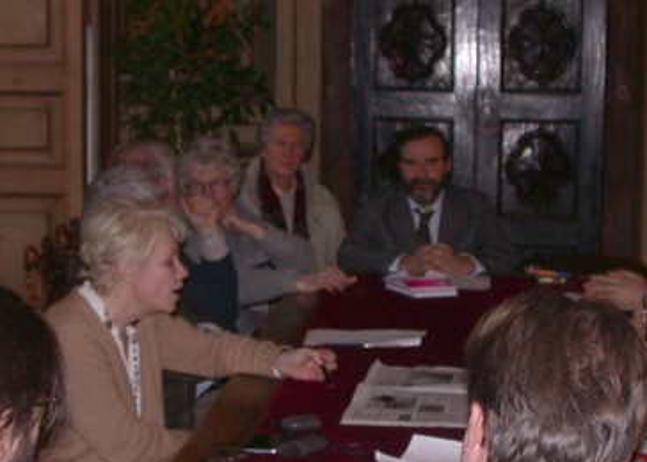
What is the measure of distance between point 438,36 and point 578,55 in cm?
67

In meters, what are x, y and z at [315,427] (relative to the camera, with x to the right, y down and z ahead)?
(-0.01, 0.36, 2.89)

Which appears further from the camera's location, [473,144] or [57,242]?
[473,144]

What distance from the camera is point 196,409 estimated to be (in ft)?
14.5

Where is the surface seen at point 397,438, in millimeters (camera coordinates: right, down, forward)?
(133, 374, 2875)

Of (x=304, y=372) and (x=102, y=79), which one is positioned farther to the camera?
(x=102, y=79)

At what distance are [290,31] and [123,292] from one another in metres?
4.50

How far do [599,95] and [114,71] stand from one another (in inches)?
89.6

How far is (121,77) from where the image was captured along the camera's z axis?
743 cm

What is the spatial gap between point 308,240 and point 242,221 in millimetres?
414

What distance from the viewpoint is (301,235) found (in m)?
5.85

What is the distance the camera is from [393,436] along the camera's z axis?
2889 millimetres

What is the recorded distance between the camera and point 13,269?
7.21 m

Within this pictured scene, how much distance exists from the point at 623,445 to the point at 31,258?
15.2 ft

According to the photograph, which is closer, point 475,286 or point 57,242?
point 475,286

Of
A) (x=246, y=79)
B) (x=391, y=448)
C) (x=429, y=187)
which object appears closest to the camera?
(x=391, y=448)

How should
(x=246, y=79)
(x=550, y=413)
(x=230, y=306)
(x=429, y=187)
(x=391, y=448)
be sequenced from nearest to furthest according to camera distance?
(x=550, y=413) → (x=391, y=448) → (x=230, y=306) → (x=429, y=187) → (x=246, y=79)

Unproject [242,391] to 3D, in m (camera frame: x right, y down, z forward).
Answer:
(-0.17, 0.34, 3.36)

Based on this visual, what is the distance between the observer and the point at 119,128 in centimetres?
740

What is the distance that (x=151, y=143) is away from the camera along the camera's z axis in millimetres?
5130

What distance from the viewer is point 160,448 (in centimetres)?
320

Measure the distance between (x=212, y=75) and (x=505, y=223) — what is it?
5.53 feet

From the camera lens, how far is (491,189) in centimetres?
772
